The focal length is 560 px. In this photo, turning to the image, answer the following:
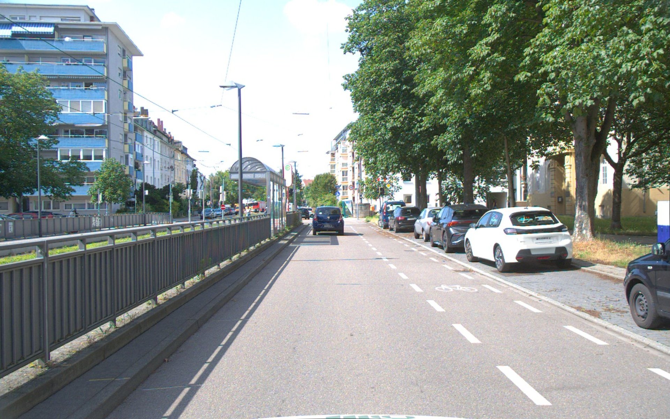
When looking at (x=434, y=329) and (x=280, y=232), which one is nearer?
(x=434, y=329)

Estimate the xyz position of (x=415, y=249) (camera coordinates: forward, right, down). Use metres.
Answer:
(20.79, 2.76, 1.51)

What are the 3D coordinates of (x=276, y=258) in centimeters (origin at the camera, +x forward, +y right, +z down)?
(1680, -190, 149)

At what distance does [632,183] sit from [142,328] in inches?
1262

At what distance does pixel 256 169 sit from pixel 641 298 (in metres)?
21.8

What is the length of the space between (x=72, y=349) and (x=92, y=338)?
32 centimetres

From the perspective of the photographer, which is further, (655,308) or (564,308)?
(564,308)

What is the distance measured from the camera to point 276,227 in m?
24.2

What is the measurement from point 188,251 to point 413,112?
2118cm

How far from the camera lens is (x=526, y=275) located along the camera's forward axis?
12.8m

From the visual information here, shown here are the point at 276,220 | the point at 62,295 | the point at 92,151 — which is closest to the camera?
the point at 62,295

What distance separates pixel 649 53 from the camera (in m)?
9.41

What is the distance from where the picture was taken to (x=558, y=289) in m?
10.5

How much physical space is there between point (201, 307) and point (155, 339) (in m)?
1.93

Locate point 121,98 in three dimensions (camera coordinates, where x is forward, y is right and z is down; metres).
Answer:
(74.29, -28.82, -13.47)

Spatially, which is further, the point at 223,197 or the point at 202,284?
the point at 223,197

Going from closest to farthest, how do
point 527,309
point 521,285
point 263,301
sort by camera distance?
point 527,309
point 263,301
point 521,285

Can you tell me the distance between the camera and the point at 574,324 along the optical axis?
25.1 ft

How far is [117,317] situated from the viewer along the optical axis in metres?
5.90

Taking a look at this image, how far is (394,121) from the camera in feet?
96.5

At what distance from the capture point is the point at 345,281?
38.9ft

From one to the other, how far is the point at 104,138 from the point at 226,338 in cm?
6685

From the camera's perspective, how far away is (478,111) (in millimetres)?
21290
